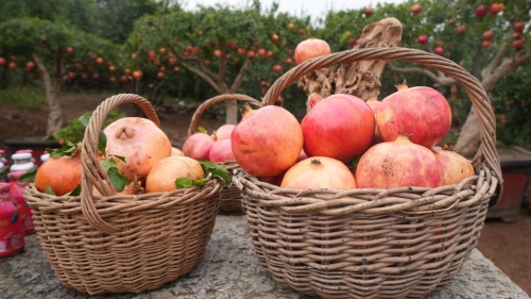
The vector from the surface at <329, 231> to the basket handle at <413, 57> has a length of 25.0 centimeters.
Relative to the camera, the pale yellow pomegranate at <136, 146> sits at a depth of 72.0 centimeters.
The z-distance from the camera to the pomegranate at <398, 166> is 58.0 centimeters.
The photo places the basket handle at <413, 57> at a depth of 65.0 centimeters.
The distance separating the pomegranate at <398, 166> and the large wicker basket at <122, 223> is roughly 33.1 centimeters.
